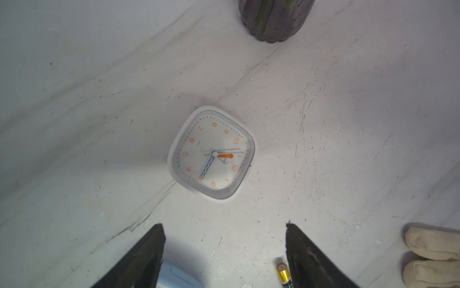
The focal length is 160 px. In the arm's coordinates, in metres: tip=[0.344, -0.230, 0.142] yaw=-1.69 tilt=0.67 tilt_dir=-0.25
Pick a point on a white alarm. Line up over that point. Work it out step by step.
White alarm: pixel (211, 154)
Where the gripper would land: (217, 202)
Offset right in the picture ≈ -0.009 m
Offset up in the picture ≈ 0.054 m
Picture right, in the arm's axes = (cos(yaw), sin(yaw)) = (cos(-1.69), sin(-1.69)) = (-0.119, -0.993)
Picture up, in the arm's axes = (-sin(yaw), cos(yaw)) = (0.993, -0.119)
Move = offset right × picture right + offset up × picture up = -0.009 × (-0.119, -0.993) + 0.054 × (0.993, -0.119) = (0.055, 0.003) m
New position = tip + move = (0.344, -0.230) + (0.055, 0.003) = (0.399, -0.227) m
Distance to move = √(0.055² + 0.003²) = 0.055 m
Lined up before the move (within 0.02 m)? 0.055 ≥ 0.02, so no
